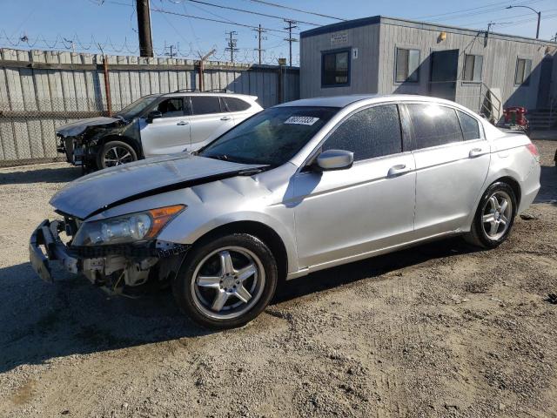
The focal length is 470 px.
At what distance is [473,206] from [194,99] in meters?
6.89

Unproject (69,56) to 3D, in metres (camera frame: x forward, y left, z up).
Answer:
(12.12, 5.45, 3.98)

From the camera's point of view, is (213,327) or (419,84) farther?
(419,84)

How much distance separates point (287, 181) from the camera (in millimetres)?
3500

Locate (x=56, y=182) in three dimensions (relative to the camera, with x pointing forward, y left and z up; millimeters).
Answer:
(9586, 4576, 546)

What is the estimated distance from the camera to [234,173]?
11.5 feet

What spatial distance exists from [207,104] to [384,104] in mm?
6497

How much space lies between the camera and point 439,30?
1814 centimetres

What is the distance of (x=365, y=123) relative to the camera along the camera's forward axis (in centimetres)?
404

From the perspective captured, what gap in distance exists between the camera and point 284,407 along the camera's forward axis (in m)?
2.56

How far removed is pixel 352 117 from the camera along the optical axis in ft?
13.0

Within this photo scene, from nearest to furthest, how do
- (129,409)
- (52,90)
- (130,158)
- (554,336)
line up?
(129,409) < (554,336) < (130,158) < (52,90)

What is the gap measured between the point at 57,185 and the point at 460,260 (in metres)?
7.79

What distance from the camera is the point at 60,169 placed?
1138 cm

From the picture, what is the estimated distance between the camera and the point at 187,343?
10.6ft

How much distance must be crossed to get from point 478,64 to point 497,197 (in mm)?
17017

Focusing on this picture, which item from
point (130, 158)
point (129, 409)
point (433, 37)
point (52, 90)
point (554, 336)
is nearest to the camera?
point (129, 409)

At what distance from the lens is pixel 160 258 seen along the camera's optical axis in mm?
3029

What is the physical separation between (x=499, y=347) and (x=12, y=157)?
1205cm

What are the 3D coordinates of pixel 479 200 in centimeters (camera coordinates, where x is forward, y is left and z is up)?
(468, -202, 8)

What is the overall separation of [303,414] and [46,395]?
4.91 ft

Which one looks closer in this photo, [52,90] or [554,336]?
[554,336]

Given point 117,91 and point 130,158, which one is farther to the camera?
point 117,91
